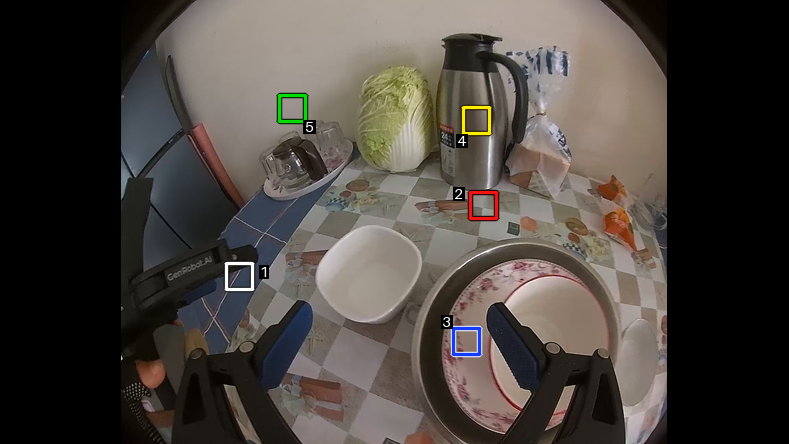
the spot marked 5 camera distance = 521 mm
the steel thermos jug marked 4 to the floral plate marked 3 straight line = 302 mm
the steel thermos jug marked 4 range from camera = 268 mm
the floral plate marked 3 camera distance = 181 mm
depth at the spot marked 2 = 333 mm
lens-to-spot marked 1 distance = 327 mm
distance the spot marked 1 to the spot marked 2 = 480 mm
